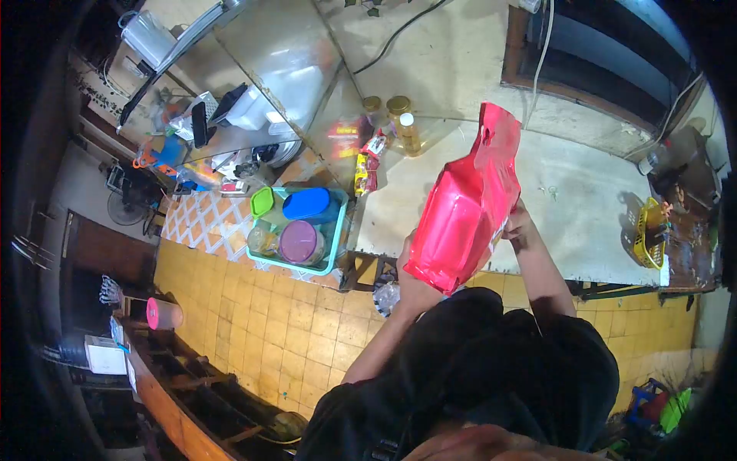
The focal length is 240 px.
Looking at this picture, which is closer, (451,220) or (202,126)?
(451,220)

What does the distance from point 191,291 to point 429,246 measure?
9.290 feet

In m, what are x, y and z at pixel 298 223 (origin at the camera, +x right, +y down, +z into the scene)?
(-0.253, -0.028, 0.742)

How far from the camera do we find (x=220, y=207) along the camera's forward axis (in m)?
1.024

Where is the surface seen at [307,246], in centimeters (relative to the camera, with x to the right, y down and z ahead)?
(-22.1, 4.6, 73.7)

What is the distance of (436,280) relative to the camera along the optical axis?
0.267m

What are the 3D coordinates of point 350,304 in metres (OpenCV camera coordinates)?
(-0.169, 0.469, 1.479)

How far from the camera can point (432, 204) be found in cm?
23.8

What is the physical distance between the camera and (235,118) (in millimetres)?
552

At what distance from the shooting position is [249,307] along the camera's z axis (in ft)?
5.487

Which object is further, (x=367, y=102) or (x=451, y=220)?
(x=367, y=102)

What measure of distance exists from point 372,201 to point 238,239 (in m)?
0.642

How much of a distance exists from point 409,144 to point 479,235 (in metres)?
0.585

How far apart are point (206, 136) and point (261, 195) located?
12.84 inches

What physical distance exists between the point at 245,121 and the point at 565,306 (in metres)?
0.875

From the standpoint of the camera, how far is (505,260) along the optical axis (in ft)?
2.057

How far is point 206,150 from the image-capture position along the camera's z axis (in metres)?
0.804

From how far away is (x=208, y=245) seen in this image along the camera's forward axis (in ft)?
3.287

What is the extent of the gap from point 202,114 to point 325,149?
1.683 ft

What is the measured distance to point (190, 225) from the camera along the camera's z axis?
107.7 cm
